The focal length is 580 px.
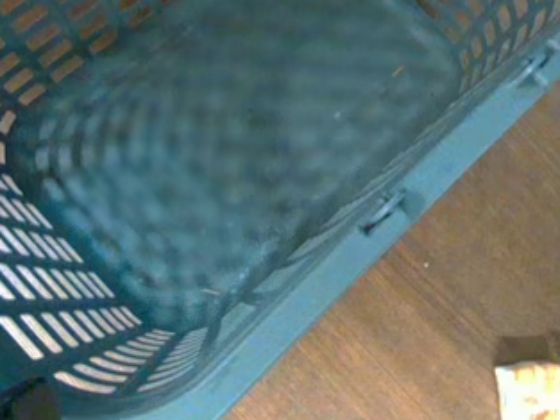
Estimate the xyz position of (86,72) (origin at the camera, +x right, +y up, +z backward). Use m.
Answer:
(-0.163, 0.118, -0.516)

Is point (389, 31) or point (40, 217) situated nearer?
point (40, 217)

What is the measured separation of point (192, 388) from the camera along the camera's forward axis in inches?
8.77

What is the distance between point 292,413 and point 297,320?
28.7 centimetres

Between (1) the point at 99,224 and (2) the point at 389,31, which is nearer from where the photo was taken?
(1) the point at 99,224

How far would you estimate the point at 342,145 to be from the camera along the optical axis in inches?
20.26

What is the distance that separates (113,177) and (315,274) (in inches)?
12.33

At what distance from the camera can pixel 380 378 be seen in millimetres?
497

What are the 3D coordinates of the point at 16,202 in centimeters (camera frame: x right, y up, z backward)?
(-19.5, 0.5, -45.9)

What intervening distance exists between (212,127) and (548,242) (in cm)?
32.9

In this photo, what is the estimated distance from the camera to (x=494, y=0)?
1.416 ft

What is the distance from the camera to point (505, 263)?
0.52m

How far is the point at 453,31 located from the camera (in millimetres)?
515

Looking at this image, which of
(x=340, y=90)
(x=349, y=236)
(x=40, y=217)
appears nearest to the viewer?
(x=349, y=236)

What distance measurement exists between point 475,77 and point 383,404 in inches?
11.59

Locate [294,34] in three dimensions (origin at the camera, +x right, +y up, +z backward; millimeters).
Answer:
(14, 161, -535)

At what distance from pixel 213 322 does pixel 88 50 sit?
0.25 meters

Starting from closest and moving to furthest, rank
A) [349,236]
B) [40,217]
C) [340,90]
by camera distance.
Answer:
[349,236]
[40,217]
[340,90]

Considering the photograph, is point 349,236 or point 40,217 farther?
point 40,217

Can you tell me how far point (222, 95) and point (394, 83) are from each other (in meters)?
0.16

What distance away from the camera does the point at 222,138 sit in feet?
1.68

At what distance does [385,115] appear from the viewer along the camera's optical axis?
1.708 feet

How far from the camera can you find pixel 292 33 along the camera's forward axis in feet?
1.76
